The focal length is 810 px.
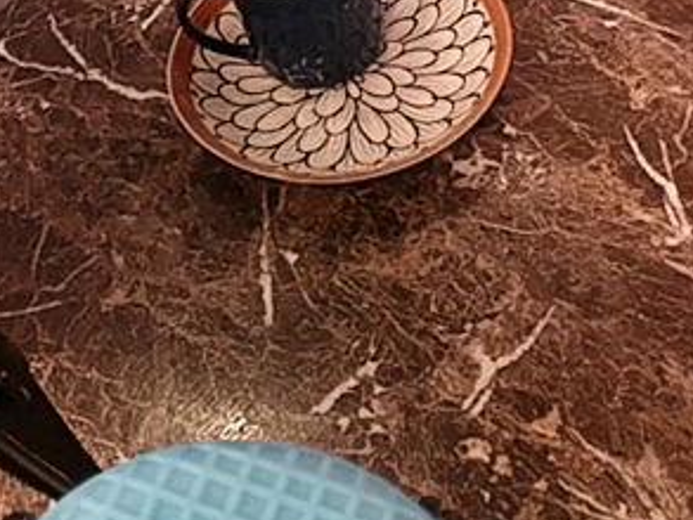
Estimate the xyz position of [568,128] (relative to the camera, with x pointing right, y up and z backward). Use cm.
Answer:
(12.9, 7.2, -45.2)

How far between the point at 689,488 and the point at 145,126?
376 millimetres

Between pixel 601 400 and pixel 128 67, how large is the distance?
0.37 metres

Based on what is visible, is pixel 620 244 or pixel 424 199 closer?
pixel 620 244

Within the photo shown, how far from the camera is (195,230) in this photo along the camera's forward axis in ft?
1.48

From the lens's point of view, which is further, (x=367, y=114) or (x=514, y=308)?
(x=367, y=114)

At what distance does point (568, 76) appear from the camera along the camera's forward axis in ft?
1.55

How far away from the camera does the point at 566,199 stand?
1.410 feet

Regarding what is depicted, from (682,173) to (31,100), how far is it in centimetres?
42.4

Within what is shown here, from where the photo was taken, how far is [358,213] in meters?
0.44

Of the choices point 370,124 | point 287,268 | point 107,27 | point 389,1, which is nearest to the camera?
point 287,268

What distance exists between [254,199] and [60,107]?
168mm

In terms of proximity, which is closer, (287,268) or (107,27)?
(287,268)

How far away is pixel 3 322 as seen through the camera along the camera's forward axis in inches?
17.10

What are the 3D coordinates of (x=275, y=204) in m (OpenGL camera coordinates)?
(-0.040, 0.031, -0.453)

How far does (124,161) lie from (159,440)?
18.5 cm

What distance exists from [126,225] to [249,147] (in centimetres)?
8.6

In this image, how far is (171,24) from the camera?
0.55m

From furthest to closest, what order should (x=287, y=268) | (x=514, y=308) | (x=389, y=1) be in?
(x=389, y=1), (x=287, y=268), (x=514, y=308)

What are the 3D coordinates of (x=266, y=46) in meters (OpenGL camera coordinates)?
(-0.046, 0.123, -0.454)

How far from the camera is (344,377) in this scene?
39.5cm

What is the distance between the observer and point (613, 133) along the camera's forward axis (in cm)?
44.6

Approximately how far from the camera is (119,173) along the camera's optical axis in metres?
0.48
